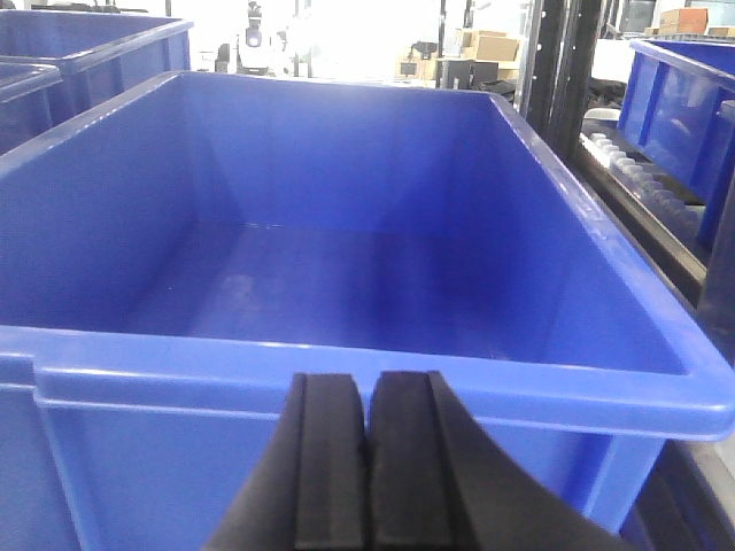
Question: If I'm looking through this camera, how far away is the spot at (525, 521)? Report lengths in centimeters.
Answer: Roughly 6.9 cm from the viewpoint.

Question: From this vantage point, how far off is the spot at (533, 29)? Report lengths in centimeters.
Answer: About 84.5 cm.

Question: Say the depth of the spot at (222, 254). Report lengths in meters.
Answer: 0.595 m or so.

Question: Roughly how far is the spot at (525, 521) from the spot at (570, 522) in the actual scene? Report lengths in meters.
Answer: It's about 0.005 m.

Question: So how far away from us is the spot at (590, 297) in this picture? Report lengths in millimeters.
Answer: Close to 296 mm.

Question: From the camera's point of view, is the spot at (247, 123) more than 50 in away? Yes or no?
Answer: no

